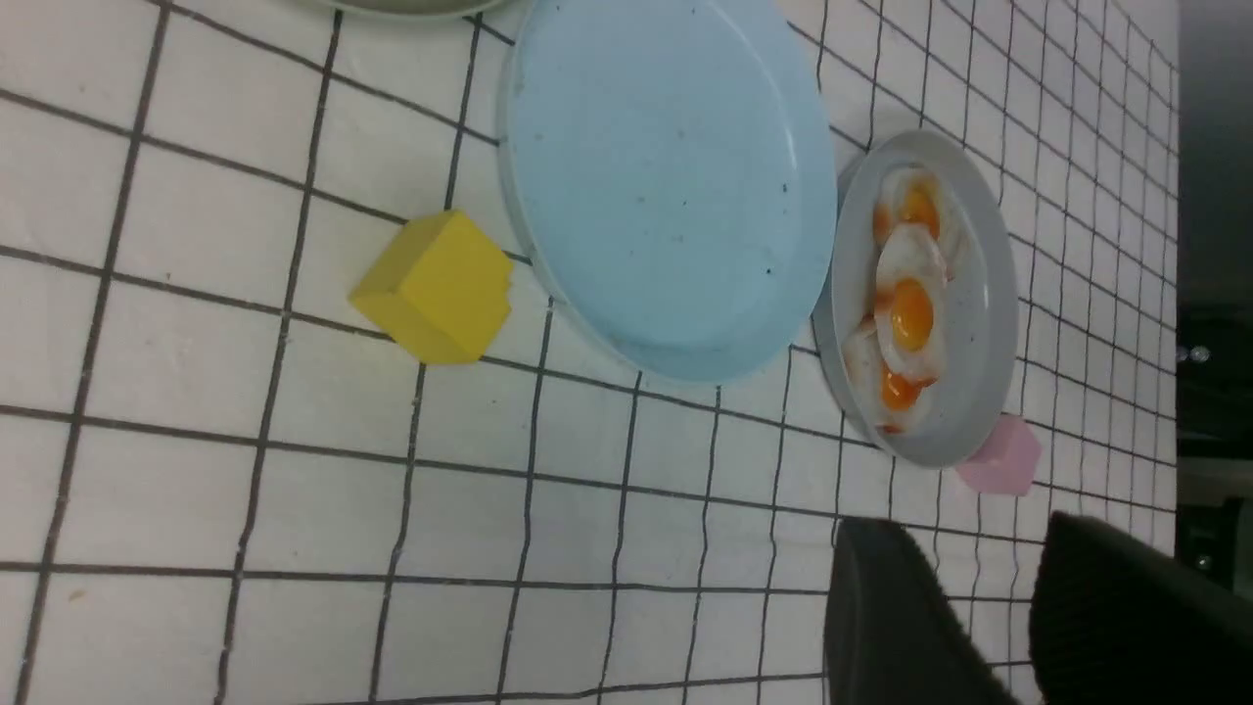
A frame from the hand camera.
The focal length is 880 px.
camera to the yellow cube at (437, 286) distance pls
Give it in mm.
266 millimeters
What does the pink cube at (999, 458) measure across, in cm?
4.7 centimeters
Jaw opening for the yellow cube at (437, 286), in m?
0.046 meters
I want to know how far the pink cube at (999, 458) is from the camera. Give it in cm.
50.5 centimeters
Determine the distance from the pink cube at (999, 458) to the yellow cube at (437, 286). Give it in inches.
14.5 inches
